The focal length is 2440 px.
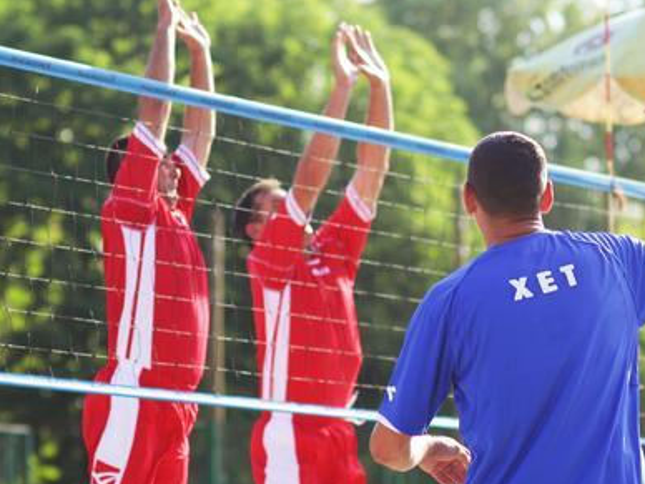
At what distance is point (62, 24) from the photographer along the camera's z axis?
39.2 metres

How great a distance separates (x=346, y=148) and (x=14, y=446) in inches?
225

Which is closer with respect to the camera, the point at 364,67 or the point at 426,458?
the point at 426,458

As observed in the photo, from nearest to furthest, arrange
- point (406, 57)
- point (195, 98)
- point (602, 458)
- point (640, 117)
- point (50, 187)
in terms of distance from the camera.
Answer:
point (602, 458) → point (195, 98) → point (640, 117) → point (50, 187) → point (406, 57)

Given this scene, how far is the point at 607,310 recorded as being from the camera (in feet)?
20.8

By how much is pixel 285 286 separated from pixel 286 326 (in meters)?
0.17

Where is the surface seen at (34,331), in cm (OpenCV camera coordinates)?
(-416, 129, 3514)

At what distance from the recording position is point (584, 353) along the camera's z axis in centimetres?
628

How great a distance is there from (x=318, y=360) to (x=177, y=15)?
1.52 metres

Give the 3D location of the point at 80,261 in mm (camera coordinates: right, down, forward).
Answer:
(-3137, 257, 31657)

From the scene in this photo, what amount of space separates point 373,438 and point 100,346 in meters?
27.8

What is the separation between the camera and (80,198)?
1234 inches

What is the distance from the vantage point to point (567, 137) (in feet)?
181

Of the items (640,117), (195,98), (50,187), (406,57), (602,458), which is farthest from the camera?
(406,57)

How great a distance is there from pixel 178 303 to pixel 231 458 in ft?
75.5

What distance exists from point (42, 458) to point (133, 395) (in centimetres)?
2991

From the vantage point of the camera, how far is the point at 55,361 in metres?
33.0

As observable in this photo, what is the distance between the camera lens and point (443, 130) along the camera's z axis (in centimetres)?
4338

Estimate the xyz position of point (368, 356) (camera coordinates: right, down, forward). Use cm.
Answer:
(59, 149, 3174)

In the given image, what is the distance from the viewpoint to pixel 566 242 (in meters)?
6.39

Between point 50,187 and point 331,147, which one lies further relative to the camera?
point 50,187

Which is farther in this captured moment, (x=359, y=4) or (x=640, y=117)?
(x=359, y=4)

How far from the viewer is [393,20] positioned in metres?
60.8
